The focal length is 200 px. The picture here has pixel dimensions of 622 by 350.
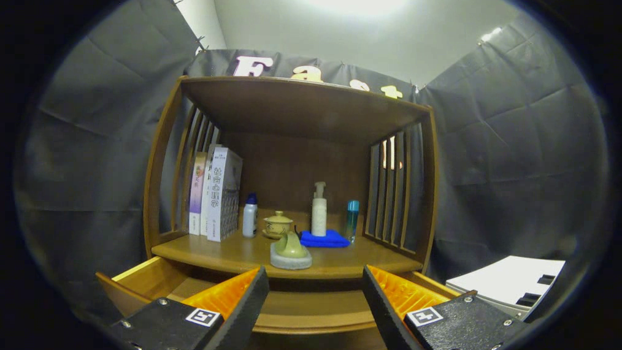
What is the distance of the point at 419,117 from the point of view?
414mm

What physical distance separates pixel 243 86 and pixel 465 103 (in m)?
1.246

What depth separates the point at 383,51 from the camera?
1420 mm

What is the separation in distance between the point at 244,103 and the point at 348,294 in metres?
0.559

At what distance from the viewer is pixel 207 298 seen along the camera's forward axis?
8.3cm

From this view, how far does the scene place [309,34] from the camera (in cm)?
140.4

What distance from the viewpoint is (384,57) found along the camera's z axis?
1.411m

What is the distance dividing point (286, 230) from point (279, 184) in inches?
7.50

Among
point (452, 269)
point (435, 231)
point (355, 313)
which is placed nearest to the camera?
point (355, 313)

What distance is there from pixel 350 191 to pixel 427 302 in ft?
2.020

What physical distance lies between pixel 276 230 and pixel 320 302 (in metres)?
0.248

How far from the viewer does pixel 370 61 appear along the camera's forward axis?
4.544ft

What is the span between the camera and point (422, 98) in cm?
131.4

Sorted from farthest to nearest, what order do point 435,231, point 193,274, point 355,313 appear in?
point 435,231 > point 193,274 > point 355,313

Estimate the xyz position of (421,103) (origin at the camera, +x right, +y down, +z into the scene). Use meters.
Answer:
(0.863, -0.661, 1.318)

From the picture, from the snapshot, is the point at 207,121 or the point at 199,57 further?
the point at 199,57

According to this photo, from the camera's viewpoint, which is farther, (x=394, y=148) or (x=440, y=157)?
(x=440, y=157)

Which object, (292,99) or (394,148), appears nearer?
(292,99)

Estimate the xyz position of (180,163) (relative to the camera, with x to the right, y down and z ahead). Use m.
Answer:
(-0.290, -0.032, 0.378)

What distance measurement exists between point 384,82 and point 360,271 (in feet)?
5.056

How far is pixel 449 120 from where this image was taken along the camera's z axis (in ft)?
3.382

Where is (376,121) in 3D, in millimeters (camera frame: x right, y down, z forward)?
(168, -159, 481)

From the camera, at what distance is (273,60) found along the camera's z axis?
119.3 centimetres
